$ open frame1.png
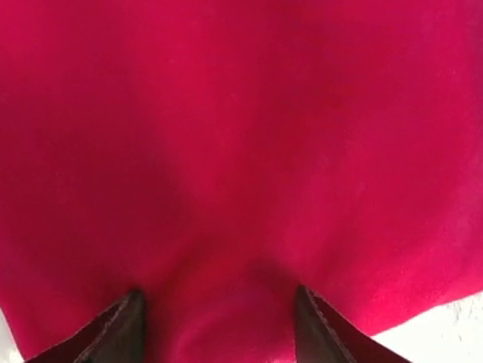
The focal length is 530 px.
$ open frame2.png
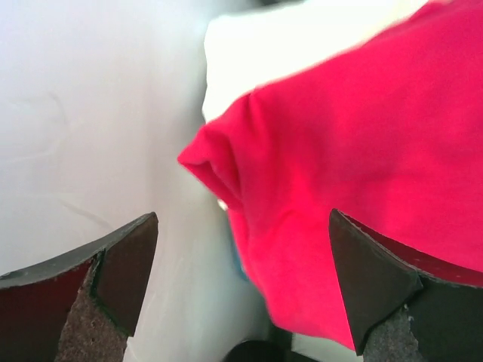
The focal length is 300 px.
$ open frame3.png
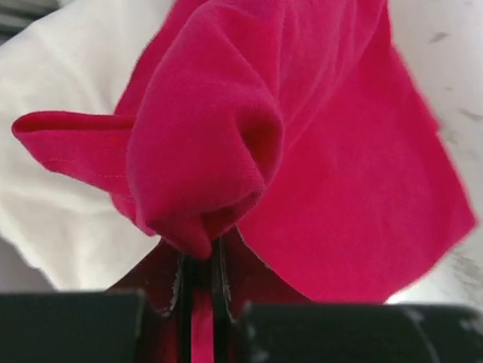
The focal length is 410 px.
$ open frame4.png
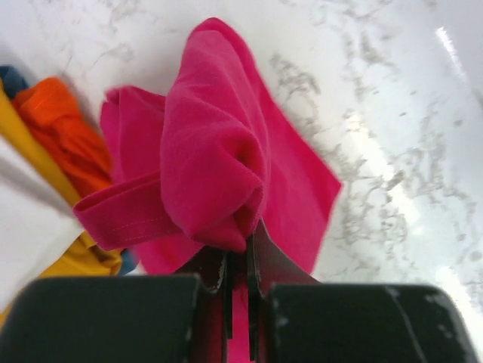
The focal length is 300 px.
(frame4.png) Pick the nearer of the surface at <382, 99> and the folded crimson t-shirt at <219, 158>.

the folded crimson t-shirt at <219, 158>

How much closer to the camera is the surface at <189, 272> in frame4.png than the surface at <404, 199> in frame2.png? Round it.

10 centimeters

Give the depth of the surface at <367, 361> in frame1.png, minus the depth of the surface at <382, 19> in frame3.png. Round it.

-19 centimeters

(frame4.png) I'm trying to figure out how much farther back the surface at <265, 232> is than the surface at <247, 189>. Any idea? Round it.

2 centimeters

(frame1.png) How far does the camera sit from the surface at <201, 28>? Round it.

14 centimeters

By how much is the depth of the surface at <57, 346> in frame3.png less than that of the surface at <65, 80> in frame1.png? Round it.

10 centimeters

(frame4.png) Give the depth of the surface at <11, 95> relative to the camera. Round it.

29 centimeters

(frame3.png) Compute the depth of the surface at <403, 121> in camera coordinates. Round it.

29 centimeters

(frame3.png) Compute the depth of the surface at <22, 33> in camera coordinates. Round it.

27 centimeters

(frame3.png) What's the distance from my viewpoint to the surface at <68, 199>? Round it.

28 centimeters

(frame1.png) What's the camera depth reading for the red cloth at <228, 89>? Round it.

14 centimeters

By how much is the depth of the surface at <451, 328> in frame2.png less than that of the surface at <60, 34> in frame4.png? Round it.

24 centimeters

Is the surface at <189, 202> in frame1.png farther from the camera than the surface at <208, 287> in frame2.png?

no

